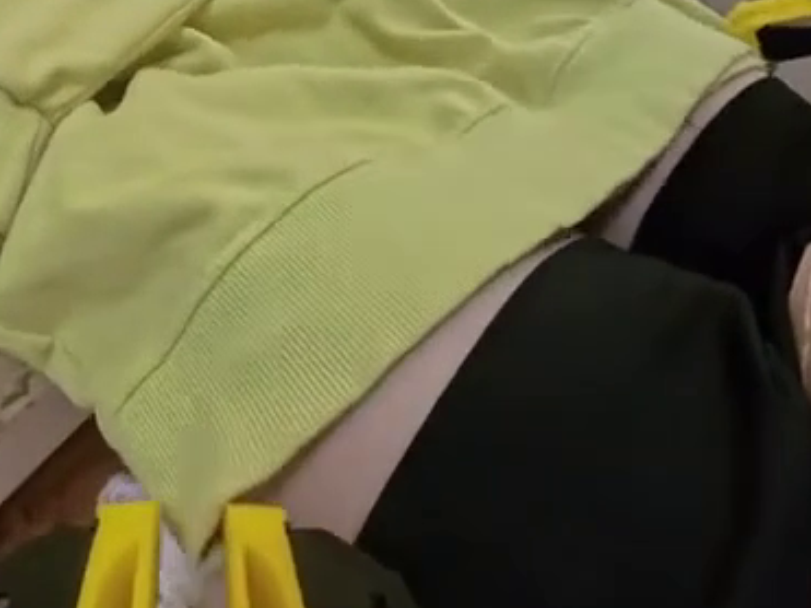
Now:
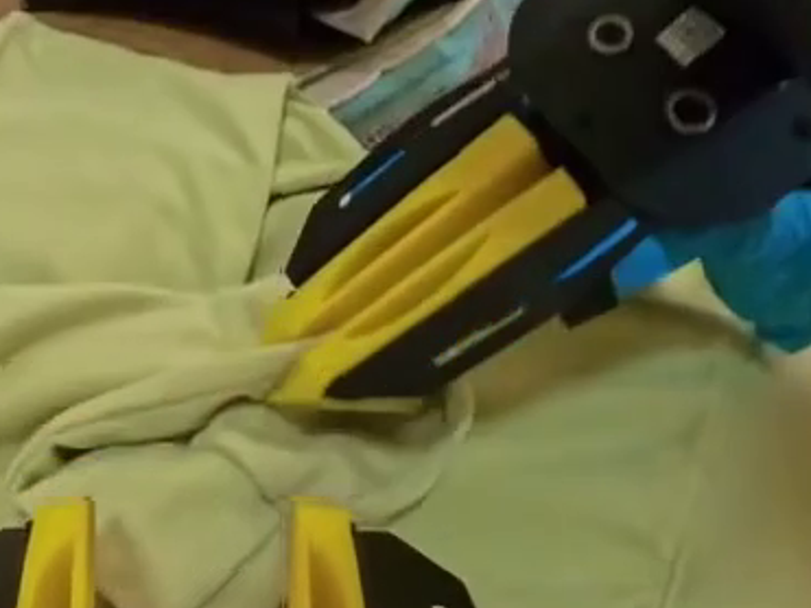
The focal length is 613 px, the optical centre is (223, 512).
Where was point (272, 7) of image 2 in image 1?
out of view
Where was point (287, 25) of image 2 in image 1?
out of view
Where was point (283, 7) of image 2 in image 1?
out of view
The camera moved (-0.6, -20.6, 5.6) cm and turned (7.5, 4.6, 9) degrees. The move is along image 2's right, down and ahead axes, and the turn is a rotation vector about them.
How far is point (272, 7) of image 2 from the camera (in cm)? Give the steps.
In image 1: out of view, so can't triangulate
Estimated depth: about 39.2 cm
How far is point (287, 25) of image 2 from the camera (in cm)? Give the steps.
In image 1: out of view, so can't triangulate
Estimated depth: about 40.5 cm
